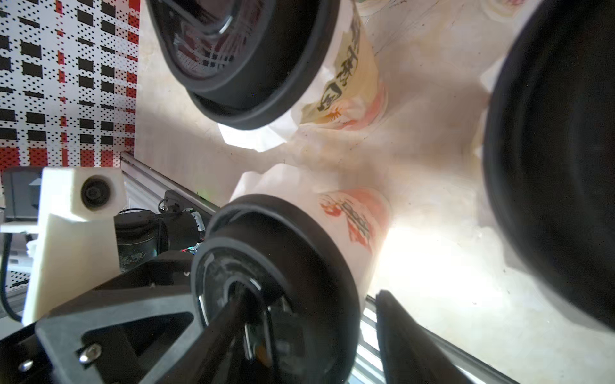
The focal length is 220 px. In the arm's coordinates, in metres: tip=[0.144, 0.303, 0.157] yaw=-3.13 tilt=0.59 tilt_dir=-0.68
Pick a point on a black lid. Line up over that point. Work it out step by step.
Black lid: pixel (244, 51)
Spot straight below the gripper: (311, 311)
Gap right in the picture ≈ -0.011 m
Gap up in the picture ≈ 0.092 m
Picture right, in the arm's axes = (cos(yaw), sin(yaw)) = (cos(-3.13), sin(-3.13)) = (-1.000, -0.012)
Picture up, in the arm's axes = (-sin(yaw), cos(yaw)) = (0.012, -1.000)
Move = gap right × picture right + gap up × picture up = -0.011 × (-1.000, -0.012) + 0.092 × (0.012, -1.000) = (0.012, -0.092) m
Goal = tip + move = (0.144, 0.303) + (0.012, -0.092) = (0.156, 0.211) m
Distance to move = √(0.012² + (-0.092)²) = 0.093 m
Lined up to begin with (within 0.02 m)? 0.093 ≥ 0.02, so no
